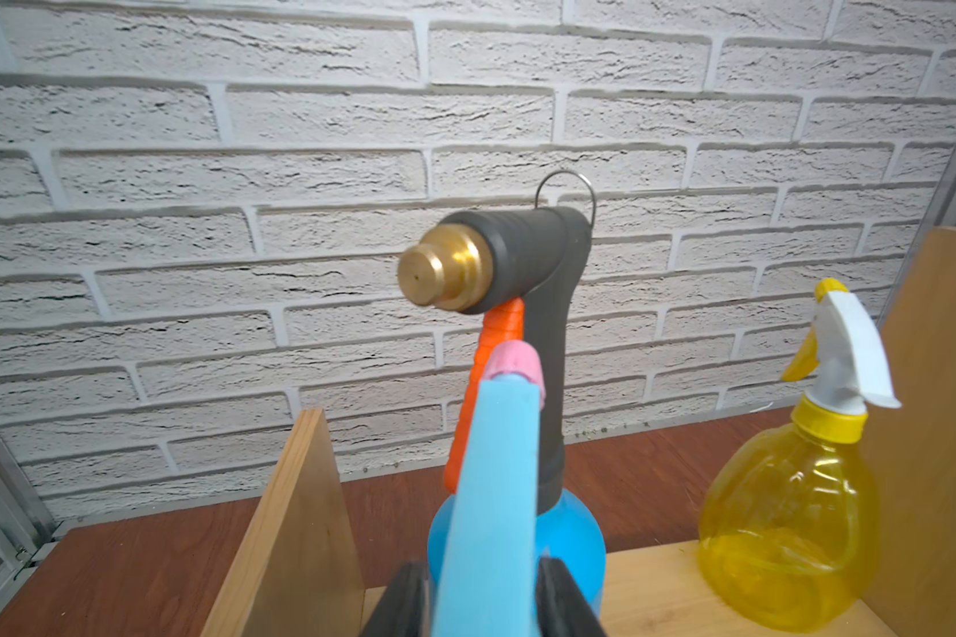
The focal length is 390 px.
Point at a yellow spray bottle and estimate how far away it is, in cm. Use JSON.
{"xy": [788, 526], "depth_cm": 22.6}
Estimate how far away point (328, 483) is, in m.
0.209
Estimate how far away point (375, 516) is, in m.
0.431
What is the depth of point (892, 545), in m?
0.246
